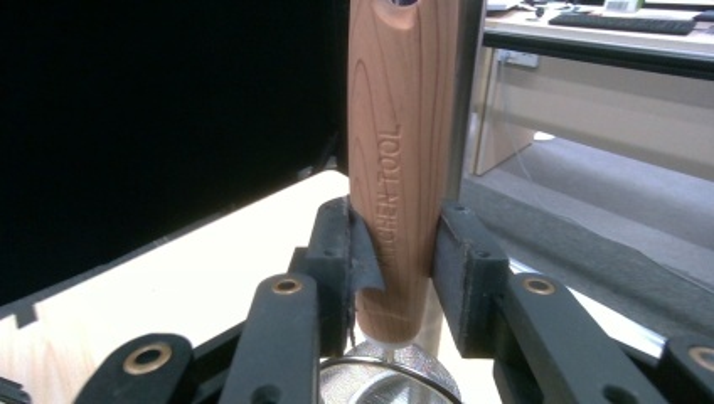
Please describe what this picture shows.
A black robotic gripper holds a kitchen utensil by its brown, wood-grained handle above a light-coloured table, with a desk bearing a keyboard in the background.
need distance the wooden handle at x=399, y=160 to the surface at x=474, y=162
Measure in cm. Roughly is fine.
about 204 centimetres
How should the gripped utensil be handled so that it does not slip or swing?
Grip the handle firmly and move slowly
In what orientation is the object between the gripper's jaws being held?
Upright, roughly vertical
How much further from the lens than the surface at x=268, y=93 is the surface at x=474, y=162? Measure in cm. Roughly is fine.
about 130 centimetres
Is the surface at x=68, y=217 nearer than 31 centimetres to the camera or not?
nope
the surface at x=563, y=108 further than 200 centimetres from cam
nope
